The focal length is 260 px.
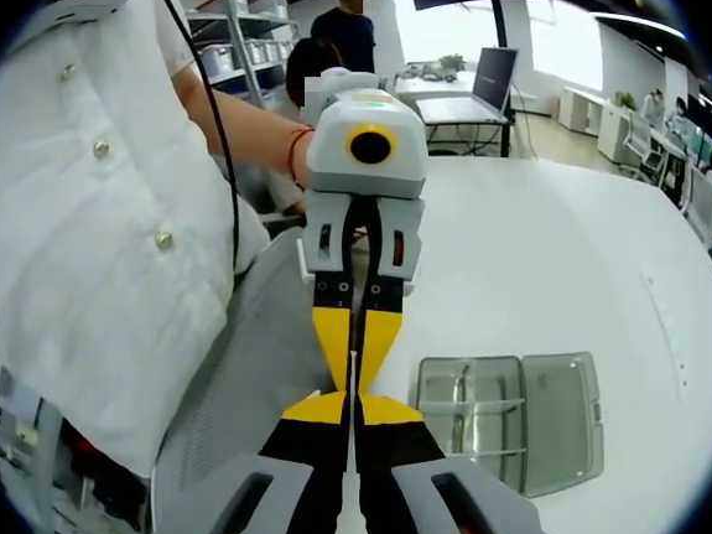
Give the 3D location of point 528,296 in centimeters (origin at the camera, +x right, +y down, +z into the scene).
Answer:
(25.9, 4.2, 33.2)

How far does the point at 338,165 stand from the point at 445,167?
58.9 cm

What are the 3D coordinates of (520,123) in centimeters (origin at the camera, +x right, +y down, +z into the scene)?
(252.9, -223.7, 300.3)

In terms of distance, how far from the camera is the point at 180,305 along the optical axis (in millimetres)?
152

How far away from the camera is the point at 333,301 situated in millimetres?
141

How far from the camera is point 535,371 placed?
23.2cm

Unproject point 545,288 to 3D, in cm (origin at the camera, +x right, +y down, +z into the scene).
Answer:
(29.8, 3.0, 33.4)

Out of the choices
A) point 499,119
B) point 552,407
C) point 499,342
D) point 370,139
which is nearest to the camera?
point 370,139

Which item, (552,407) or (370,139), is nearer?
(370,139)

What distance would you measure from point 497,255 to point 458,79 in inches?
108.25

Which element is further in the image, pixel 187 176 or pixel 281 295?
pixel 281 295

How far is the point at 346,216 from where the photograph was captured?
16.7 centimetres

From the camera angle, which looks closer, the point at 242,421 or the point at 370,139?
the point at 370,139

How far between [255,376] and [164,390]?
0.111 meters

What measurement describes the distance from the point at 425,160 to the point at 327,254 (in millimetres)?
82

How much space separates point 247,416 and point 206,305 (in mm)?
124

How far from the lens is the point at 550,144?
2381mm

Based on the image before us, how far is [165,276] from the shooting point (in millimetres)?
142

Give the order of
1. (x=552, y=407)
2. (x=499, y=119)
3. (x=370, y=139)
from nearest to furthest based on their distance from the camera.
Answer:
(x=370, y=139)
(x=552, y=407)
(x=499, y=119)

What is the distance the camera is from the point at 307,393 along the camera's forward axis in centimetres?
27.5

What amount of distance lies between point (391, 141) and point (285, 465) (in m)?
0.147

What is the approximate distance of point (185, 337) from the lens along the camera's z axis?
0.155 meters

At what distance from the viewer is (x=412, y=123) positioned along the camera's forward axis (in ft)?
0.406
